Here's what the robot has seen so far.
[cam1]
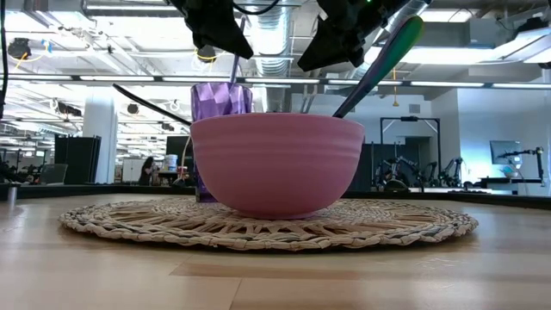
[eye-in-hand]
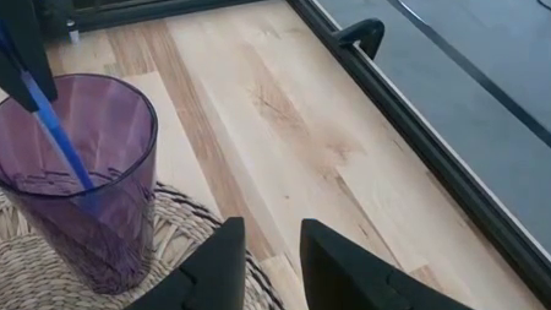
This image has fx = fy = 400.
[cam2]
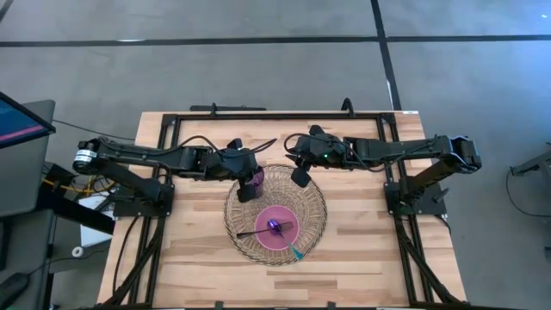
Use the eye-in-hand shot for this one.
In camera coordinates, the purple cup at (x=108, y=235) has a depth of 211 mm.
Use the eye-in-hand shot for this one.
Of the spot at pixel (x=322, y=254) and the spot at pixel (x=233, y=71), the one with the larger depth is the spot at pixel (x=233, y=71).
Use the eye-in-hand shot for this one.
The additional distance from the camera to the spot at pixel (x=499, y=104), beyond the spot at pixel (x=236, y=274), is 1832 mm.
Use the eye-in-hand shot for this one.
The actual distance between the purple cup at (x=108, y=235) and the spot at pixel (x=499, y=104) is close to 2042 mm.
